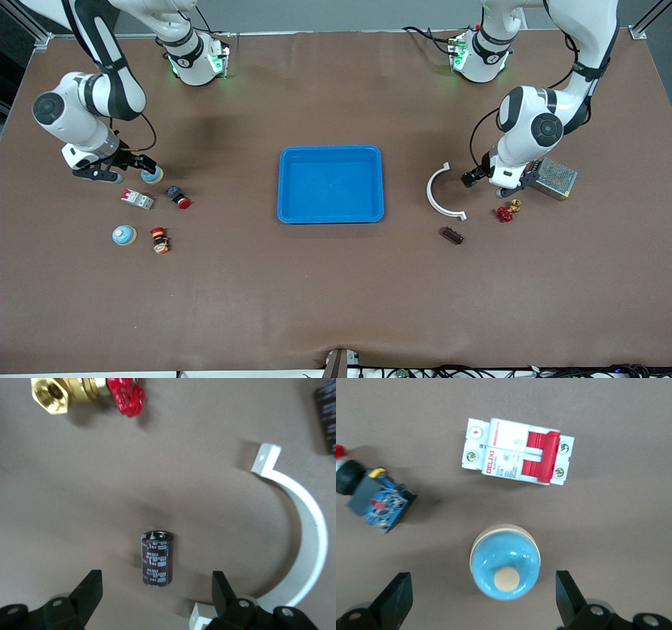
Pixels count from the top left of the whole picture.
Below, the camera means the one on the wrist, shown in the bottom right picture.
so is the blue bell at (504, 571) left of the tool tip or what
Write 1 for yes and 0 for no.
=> 0
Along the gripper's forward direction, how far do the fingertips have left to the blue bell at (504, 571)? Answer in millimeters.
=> 26
